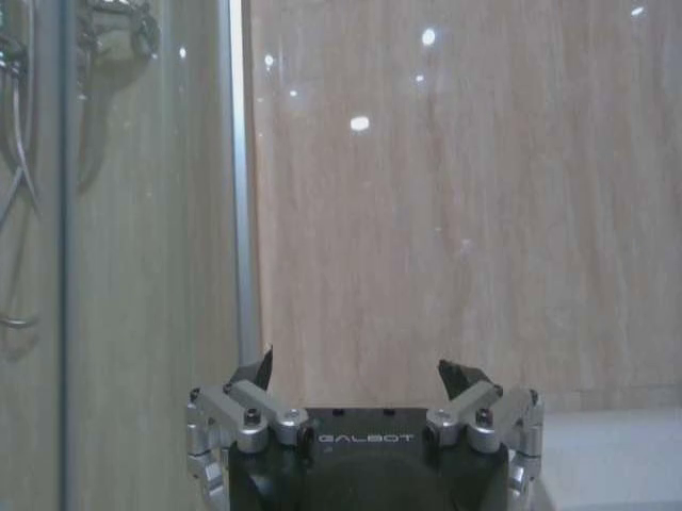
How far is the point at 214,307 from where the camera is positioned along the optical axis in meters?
0.574

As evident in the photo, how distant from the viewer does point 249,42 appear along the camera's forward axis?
0.707 metres

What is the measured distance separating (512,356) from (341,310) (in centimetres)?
30.7

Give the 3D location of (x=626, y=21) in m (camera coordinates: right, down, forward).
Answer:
(0.527, -0.337, 0.635)

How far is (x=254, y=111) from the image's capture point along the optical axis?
0.705 metres

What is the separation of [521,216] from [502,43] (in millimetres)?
259

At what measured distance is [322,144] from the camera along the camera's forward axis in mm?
683

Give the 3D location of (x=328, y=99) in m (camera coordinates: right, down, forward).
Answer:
(-0.029, -0.245, 0.693)

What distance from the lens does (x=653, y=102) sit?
2.016ft

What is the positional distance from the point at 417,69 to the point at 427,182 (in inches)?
6.87

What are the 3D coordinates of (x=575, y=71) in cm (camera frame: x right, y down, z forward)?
(43.4, -26.7, 63.6)

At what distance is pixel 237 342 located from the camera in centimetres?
61.7

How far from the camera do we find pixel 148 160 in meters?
0.681

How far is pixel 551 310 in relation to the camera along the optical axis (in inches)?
23.72

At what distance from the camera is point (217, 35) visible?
68.5 centimetres

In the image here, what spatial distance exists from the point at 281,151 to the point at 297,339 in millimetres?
281

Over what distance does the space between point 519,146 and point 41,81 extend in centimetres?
98.2

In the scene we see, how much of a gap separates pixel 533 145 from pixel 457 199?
15.8 centimetres
